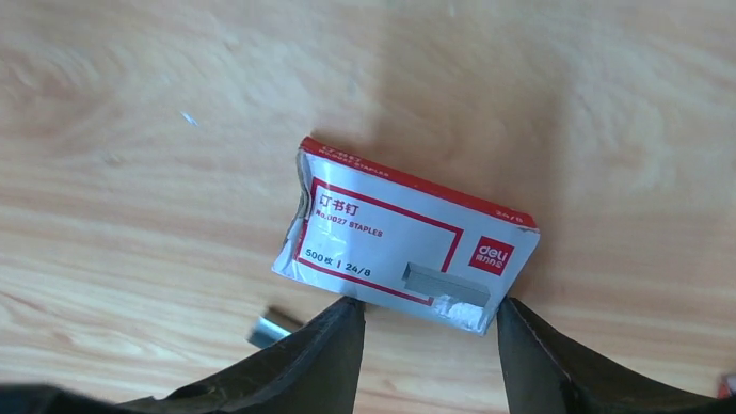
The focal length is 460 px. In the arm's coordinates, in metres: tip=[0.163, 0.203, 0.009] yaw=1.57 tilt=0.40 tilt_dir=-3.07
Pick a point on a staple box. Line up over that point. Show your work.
Staple box: pixel (409, 236)
Where the gripper would land: (433, 307)
Gap right in the image ~ -0.006 m
Gap up in the image ~ 0.030 m
Image right, in the arm's axes = (cos(yaw), sin(yaw)) = (cos(1.57), sin(1.57)) = (0.001, 1.000)
Image up, in the arm's axes = (-sin(yaw), cos(yaw)) = (-1.000, 0.001)
Move = gap right * image right + gap up * image up = -0.006 * (0.001, 1.000) + 0.030 * (-1.000, 0.001) = (-0.030, -0.006) m
Target = tip + move = (0.163, 0.203) + (-0.030, -0.006) = (0.133, 0.197) m
Length of the move = sqrt((-0.030)**2 + (-0.006)**2) = 0.031 m
Lined up before moving (within 0.02 m)? 0.031 >= 0.02, so no
